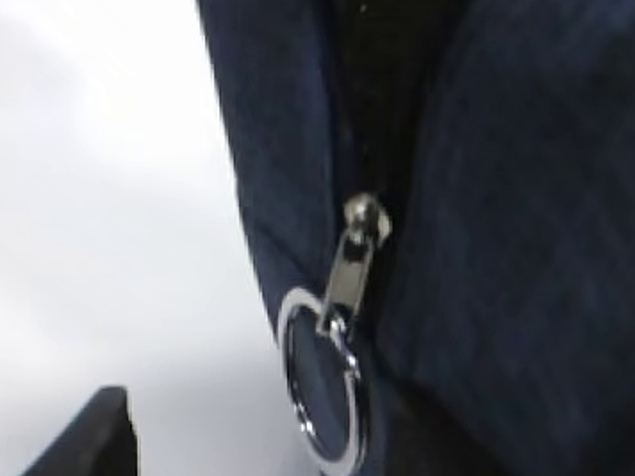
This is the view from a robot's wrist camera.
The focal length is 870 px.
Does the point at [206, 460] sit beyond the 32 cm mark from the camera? no
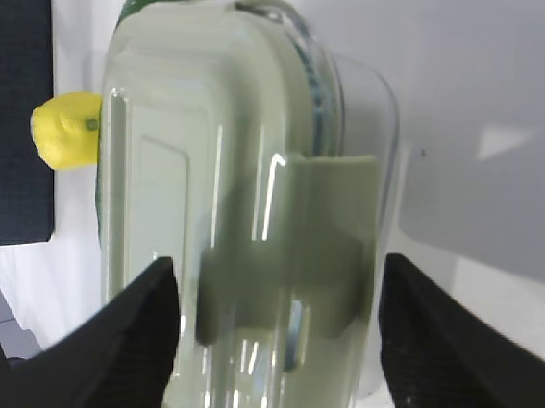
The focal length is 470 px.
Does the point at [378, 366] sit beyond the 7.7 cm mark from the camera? yes
